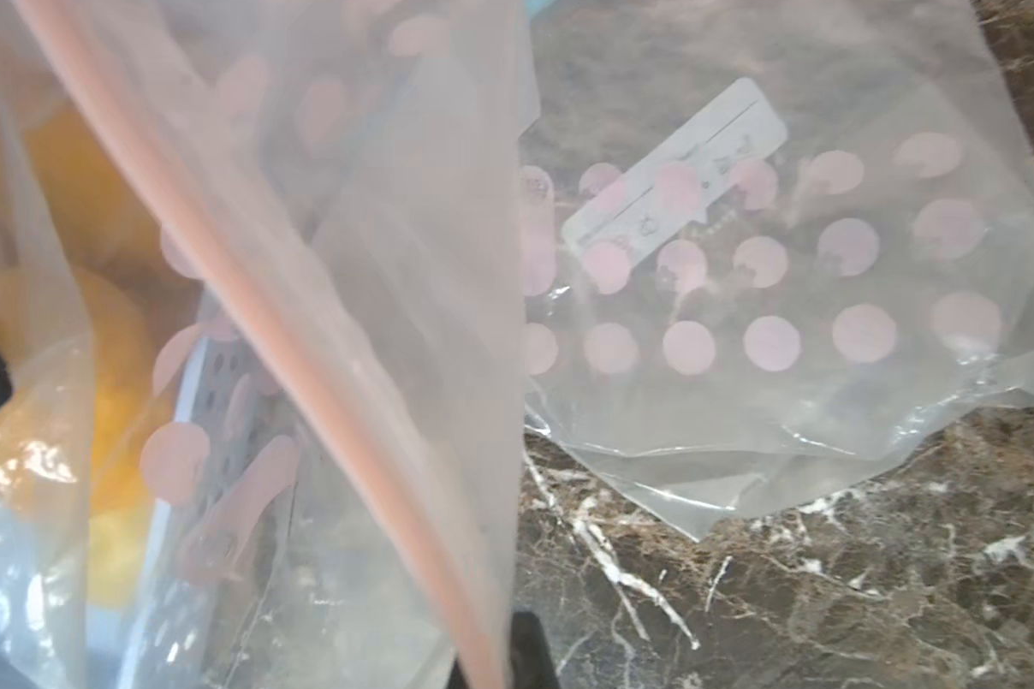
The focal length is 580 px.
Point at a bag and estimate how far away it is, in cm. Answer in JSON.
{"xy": [792, 233], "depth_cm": 29.2}
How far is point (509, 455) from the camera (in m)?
0.284
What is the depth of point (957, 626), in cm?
28.2
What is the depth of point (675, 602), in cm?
28.2
